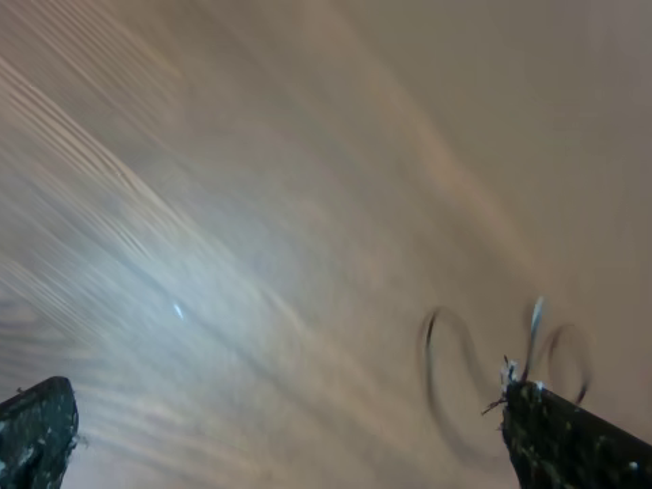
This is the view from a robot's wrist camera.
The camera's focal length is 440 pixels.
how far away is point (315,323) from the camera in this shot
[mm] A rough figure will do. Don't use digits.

Five hundred thirty-four millimetres.

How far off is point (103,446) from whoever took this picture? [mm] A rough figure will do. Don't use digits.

Three hundred ninety-six millimetres.

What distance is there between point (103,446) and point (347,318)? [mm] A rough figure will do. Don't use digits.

Three hundred one millimetres.

